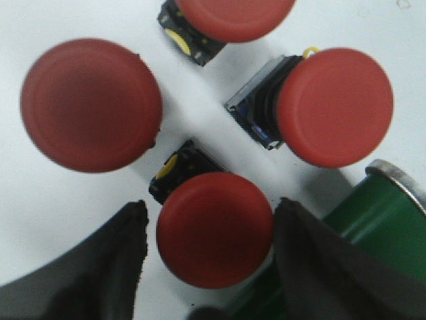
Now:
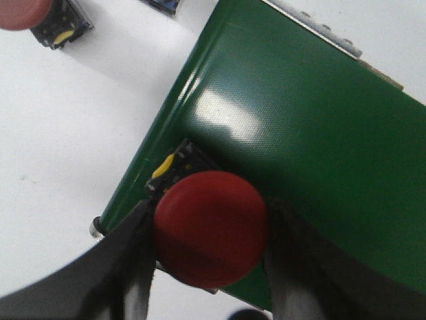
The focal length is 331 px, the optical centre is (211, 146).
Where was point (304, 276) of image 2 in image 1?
on the gripper
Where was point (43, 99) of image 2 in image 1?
[57, 193]
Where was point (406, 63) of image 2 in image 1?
out of view
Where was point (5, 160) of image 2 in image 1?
out of view
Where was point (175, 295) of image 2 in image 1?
out of view
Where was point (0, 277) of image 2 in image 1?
out of view
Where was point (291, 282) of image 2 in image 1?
on the gripper
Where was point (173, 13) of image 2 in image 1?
[269, 149]
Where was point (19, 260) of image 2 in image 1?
out of view
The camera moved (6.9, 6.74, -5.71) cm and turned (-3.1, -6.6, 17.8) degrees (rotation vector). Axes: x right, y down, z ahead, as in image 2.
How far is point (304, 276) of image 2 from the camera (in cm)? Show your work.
Match in image 1: it moves with the camera, so can't triangulate
Estimated depth ≈ 8.7 cm
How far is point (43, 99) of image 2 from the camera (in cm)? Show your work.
Match in image 1: (57, 193)
Lens distortion: small
Without the rotation = (57, 193) rotated by (3.1, 6.6, -17.8) degrees = (119, 210)
Disparity in y = 210 − 99 = 111 px
Pixels from centre = 210 − 146 = 64 px
Depth = (focal length × move down − pixels from centre × move ahead) / disparity = (331 × 6.74 − 64 × (-5.71)) / 111 = (2230.94 − (-365.44)) / 111 = 2596.38 / 111 = 23.4 cm
